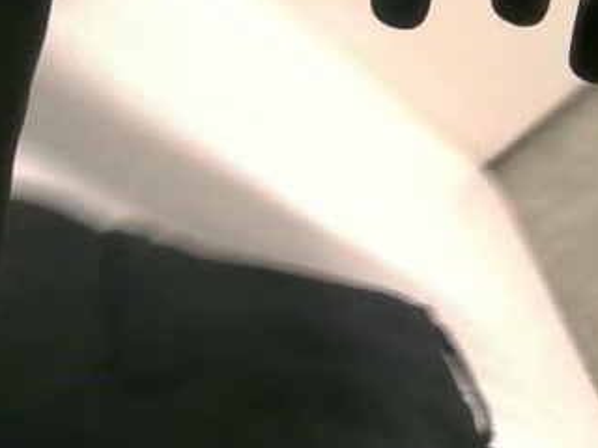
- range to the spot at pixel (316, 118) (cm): 63.2
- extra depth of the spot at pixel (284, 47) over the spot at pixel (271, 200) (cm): 21.3
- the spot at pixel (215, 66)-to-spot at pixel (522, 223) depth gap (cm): 31.8
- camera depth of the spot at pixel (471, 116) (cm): 89.8
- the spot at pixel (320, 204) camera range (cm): 52.8
